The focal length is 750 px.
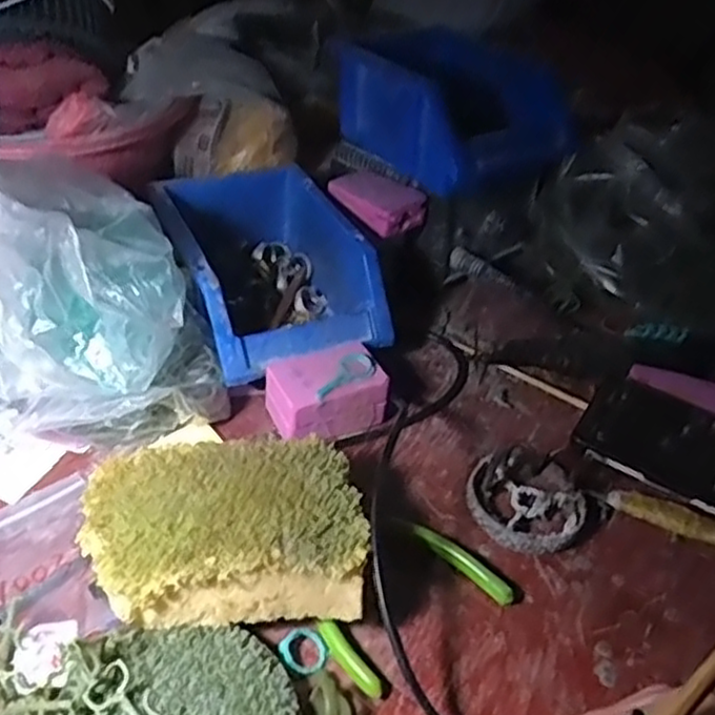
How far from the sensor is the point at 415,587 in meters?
0.402

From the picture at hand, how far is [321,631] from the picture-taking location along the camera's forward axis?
0.368m

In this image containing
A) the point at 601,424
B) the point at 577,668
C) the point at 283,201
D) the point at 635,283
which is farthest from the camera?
the point at 283,201

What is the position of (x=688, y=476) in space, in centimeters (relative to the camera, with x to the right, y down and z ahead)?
(19.5, 7.0, 44.4)

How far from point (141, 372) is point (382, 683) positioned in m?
0.209

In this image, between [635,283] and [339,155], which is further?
[339,155]

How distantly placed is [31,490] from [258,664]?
0.586 feet

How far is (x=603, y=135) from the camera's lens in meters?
0.604

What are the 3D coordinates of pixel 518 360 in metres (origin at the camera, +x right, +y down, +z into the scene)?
(0.118, 0.002, 0.549)

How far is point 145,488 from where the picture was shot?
38.2 cm

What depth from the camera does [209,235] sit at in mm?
549

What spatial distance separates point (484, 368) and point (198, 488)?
0.248 metres

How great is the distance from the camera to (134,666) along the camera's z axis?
33.0 centimetres

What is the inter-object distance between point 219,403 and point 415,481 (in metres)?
0.132

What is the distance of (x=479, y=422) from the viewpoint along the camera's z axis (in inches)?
19.99

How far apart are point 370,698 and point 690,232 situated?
41.5 cm

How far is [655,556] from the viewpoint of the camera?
43.1 cm

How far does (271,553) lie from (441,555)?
0.115m

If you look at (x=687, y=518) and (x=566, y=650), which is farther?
(x=687, y=518)

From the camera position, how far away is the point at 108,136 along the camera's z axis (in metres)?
0.570

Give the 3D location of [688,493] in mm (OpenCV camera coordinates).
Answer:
(195, 80, 442)

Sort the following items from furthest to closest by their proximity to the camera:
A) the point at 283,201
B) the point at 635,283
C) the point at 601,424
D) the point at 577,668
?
the point at 283,201 → the point at 635,283 → the point at 601,424 → the point at 577,668

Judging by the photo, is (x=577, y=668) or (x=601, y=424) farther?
(x=601, y=424)
